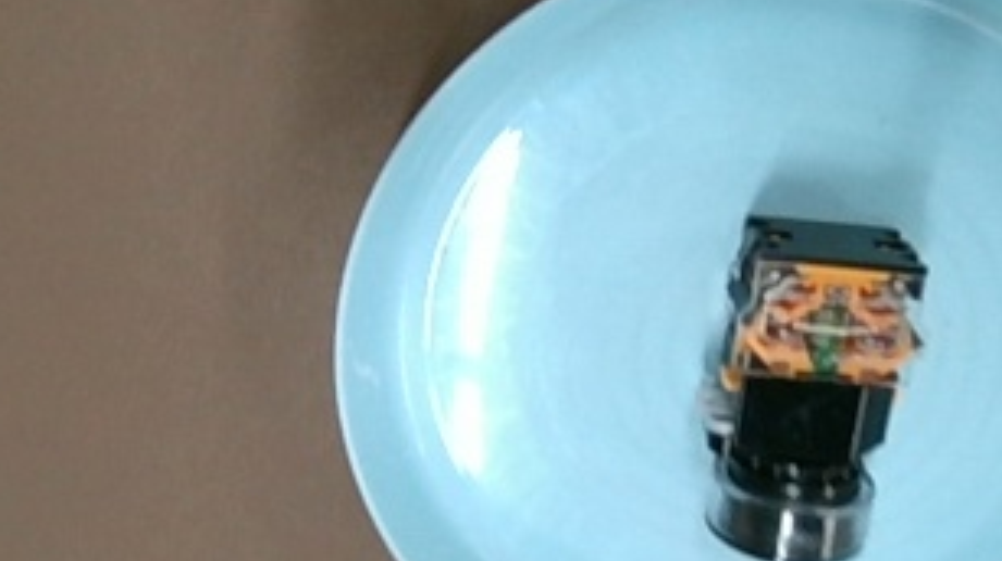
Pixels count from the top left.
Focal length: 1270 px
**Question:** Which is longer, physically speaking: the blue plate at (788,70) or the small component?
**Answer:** The blue plate

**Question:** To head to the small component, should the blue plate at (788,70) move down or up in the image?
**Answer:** Down

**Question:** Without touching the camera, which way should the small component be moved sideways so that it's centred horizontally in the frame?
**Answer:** Left

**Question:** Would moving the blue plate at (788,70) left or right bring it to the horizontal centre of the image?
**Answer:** Left

